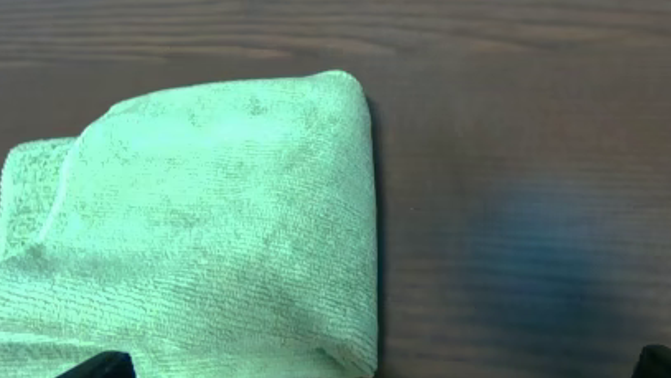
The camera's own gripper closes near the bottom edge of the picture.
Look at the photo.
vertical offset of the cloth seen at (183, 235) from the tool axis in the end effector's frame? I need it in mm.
For the arm to point straight at the cloth seen at (183, 235), its up/down shift in the tool frame is 31 millimetres down.
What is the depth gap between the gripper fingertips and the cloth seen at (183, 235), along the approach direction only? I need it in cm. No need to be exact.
The approach-axis offset between the TCP and the cloth seen at (183, 235) is 10 centimetres.
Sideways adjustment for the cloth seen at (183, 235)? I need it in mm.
The left-right offset of the cloth seen at (183, 235) with respect to the end effector is 70 millimetres left.
